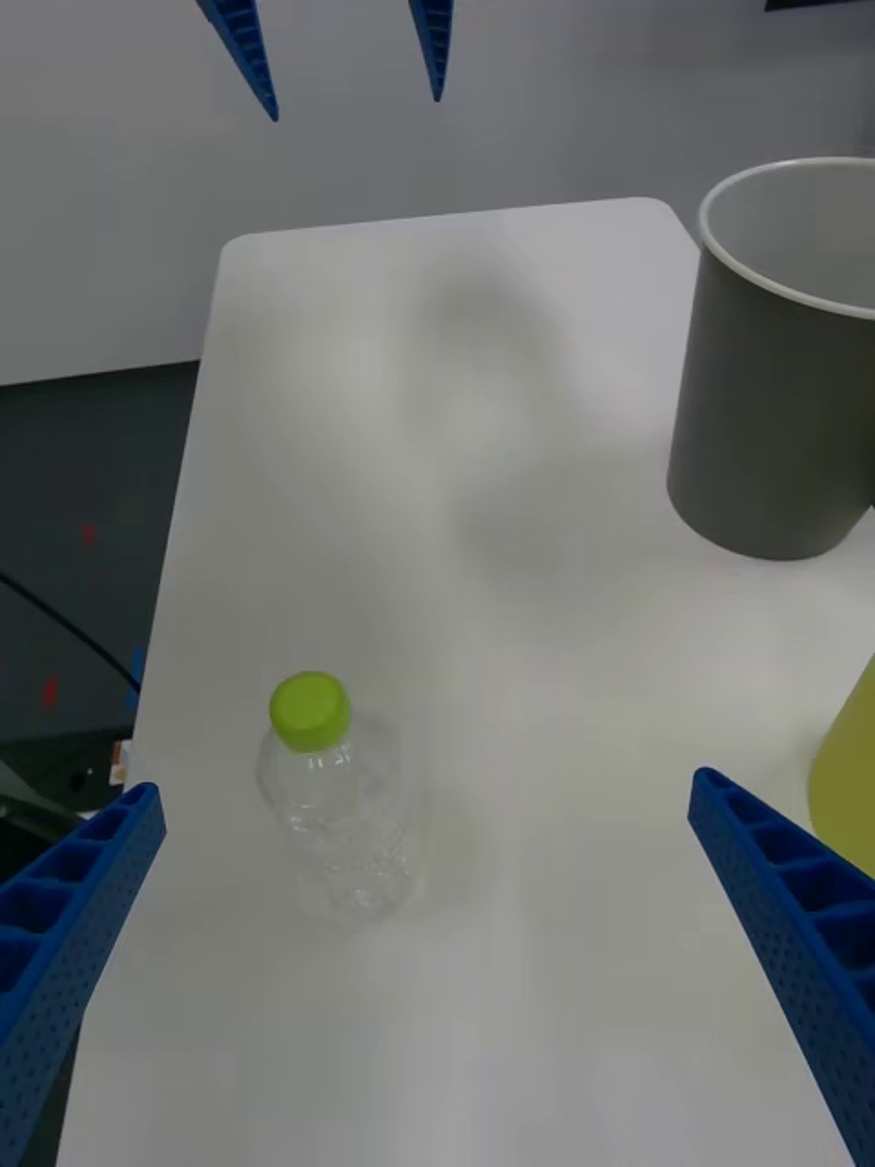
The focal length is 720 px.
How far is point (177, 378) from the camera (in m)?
1.977
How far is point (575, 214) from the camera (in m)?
0.954
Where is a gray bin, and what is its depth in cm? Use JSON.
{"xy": [784, 365], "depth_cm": 43.0}
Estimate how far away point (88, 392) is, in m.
1.944
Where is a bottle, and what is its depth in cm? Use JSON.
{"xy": [338, 812], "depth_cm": 30.0}
